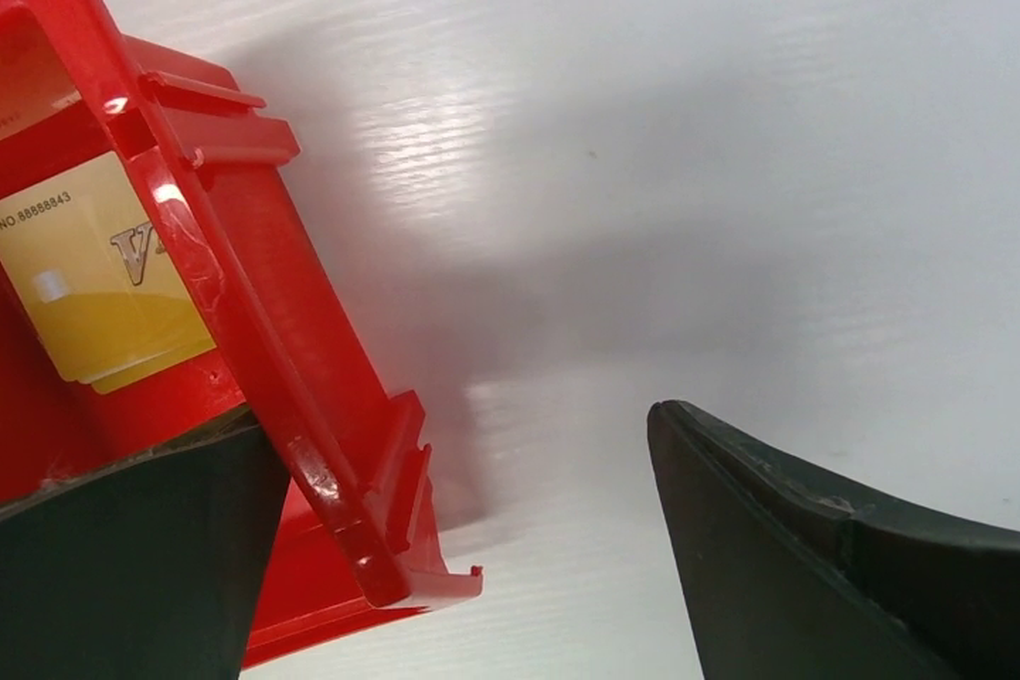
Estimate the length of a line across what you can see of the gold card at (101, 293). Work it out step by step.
True size ≈ 6.2 cm
Opposite edges: (44, 180), (144, 377)
Size in the image = √((144 - 44)² + (377 - 180)²) = 221 px
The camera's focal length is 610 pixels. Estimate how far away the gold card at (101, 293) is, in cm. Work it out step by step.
Distance from the camera = focal length · true size / size in the image = 610 · 6.2 / 221 = 17.1 cm
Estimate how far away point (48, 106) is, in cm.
15.2
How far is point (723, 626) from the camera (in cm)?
10.6
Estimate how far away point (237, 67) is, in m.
0.178
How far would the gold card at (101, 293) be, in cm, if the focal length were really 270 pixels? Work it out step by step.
Distance from the camera = focal length · true size / size in the image = 270 · 6.2 / 221 = 7.6 cm
